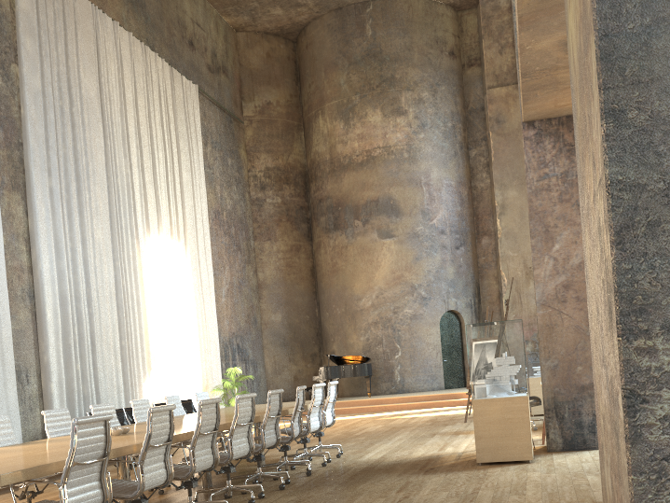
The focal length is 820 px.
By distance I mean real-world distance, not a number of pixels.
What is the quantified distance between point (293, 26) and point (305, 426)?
17.8 m

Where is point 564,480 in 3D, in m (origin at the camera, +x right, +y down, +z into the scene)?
(2.09, 2.06, 7.28)

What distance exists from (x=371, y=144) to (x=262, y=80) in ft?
13.8

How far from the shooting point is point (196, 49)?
2251 centimetres

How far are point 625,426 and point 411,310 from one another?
849 inches

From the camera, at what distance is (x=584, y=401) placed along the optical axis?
9432 millimetres

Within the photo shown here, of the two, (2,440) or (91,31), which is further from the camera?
(91,31)

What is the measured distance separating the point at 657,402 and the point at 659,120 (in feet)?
2.37

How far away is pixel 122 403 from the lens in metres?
15.5

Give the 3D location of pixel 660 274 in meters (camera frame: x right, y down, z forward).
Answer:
(0.84, 0.06, 2.16)

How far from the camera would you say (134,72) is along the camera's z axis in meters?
18.2

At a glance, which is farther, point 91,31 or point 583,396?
point 91,31

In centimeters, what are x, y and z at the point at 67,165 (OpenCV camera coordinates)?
(-477, -151, 1490)

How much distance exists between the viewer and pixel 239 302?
76.1 ft

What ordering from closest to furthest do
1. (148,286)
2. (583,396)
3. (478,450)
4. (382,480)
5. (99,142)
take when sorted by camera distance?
(382,480), (478,450), (583,396), (99,142), (148,286)

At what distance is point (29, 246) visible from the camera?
13.6 metres

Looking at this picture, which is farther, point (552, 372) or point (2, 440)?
point (552, 372)

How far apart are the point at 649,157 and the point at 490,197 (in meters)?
23.5

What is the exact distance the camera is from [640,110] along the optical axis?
2229mm

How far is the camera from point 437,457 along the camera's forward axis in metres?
9.78

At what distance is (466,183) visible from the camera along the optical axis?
2519 cm

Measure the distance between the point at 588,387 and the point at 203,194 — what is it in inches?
537

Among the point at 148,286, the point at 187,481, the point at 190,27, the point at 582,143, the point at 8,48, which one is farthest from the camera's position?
the point at 190,27
